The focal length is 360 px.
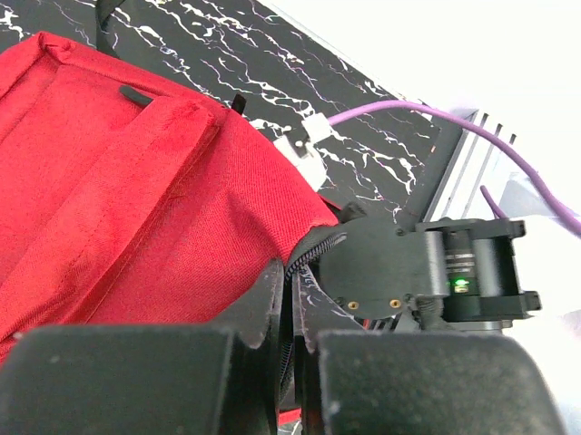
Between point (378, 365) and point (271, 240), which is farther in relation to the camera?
point (271, 240)

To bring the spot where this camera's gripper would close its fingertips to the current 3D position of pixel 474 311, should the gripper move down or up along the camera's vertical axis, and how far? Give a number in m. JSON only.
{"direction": "down", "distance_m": 0.038}

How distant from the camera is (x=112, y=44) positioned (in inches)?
17.71

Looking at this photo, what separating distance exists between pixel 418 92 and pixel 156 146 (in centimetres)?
45.3

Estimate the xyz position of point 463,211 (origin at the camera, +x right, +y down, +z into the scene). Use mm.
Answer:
(253, -13, 518)

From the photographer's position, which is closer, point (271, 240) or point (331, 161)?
point (271, 240)

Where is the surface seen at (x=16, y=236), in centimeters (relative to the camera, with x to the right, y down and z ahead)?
(-25.2, 1.5, 32.0)

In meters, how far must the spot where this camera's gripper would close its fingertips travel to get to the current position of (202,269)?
0.060

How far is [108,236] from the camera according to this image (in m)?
0.262

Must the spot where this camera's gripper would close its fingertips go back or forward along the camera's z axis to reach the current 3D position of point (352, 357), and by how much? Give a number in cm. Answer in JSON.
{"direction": "back", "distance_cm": 11.7}

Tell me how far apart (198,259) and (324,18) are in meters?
0.501

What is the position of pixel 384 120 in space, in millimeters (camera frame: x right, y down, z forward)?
(138, -149, 527)

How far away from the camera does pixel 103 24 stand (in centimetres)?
45.3

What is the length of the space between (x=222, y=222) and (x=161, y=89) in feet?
0.910

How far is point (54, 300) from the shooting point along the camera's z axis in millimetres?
250

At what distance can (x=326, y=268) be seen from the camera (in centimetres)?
19.9

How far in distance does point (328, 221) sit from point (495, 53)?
1.622 ft

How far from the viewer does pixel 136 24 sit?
18.31 inches

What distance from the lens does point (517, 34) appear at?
1.487ft

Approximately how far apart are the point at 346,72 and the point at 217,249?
439 mm

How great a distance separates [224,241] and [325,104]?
381 mm

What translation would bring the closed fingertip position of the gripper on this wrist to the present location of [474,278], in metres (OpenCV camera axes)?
(0.117, 0.017, 0.072)

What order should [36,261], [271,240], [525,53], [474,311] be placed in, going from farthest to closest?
[525,53], [36,261], [474,311], [271,240]

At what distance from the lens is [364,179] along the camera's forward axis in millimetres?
492

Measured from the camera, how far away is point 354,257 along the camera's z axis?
7.83 inches

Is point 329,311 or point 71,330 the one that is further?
point 329,311

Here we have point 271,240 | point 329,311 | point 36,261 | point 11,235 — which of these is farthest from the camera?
point 11,235
